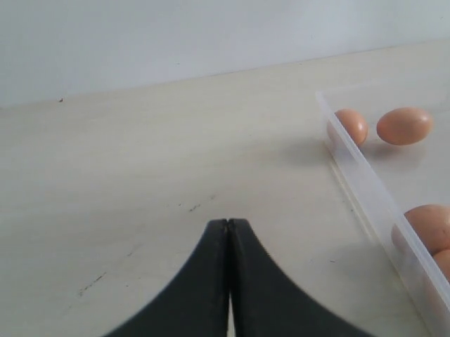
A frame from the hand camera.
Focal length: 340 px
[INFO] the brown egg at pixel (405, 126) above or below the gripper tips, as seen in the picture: above
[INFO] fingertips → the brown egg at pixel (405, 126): 331 mm
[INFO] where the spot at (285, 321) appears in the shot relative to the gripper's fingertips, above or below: below
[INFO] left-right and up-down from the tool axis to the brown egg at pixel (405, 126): right by 195 mm, down by 34 mm
